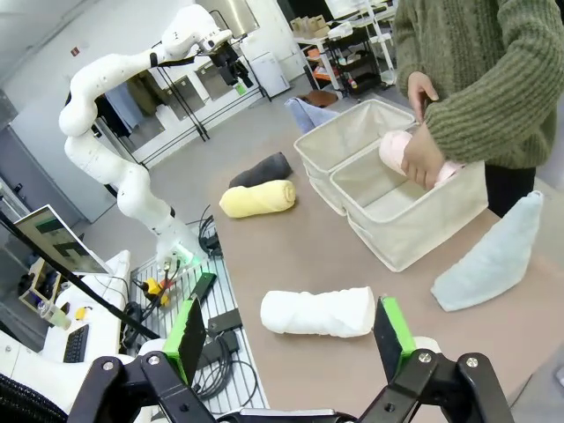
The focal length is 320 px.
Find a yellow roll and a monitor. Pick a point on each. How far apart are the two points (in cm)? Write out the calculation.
Yellow roll: at (275, 196), depth ≈ 86.8 cm
Monitor: at (41, 226), depth ≈ 94.7 cm
Offset in the image plane ≈ 87.8 cm
Depth offset = 94.7 − 86.8 = 7.9 cm
Distance = √(offset in the image plane² + depth offset²) = √(87.8² + 7.9²) = 88.2 cm
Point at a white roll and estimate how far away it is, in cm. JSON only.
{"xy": [337, 313], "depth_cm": 52.1}
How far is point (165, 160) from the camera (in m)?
4.374
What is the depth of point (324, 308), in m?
0.536
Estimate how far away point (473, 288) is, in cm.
46.4
